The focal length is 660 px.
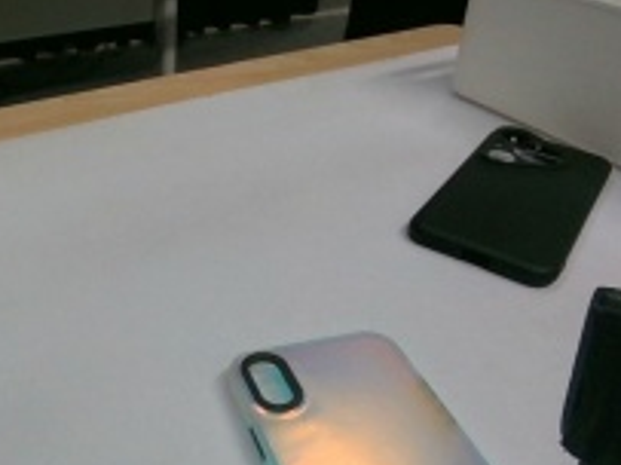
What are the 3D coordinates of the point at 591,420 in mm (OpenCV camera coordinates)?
(35, 25, 92)

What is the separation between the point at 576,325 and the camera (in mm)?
335

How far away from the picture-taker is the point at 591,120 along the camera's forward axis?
19.16 inches

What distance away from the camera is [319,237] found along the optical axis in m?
0.367

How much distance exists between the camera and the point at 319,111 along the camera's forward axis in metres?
0.509

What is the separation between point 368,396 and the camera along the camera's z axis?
0.268 m

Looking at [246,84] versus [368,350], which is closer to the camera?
[368,350]

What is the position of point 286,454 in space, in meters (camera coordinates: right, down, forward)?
(-0.009, 0.080, 0.237)

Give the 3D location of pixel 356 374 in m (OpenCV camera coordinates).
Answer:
(0.018, 0.059, 0.279)

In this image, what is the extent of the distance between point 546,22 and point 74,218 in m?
0.338

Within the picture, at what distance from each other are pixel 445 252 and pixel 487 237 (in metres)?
0.023

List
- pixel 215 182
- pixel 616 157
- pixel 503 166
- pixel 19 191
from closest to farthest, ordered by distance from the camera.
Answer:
pixel 19 191, pixel 215 182, pixel 503 166, pixel 616 157

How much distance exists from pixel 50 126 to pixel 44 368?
10.63 inches

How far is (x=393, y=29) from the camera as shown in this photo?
1592 millimetres

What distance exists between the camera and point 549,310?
34.2 cm

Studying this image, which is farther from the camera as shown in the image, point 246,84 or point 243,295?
point 246,84

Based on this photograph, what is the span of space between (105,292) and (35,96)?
6.074 ft

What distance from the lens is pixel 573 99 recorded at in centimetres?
49.2

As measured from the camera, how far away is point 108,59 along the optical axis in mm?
2250

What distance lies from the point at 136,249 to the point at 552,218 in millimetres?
229

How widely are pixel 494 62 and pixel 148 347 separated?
1.190 feet

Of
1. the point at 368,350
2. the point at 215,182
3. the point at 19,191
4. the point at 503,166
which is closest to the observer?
the point at 368,350

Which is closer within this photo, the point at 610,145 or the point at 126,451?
the point at 126,451
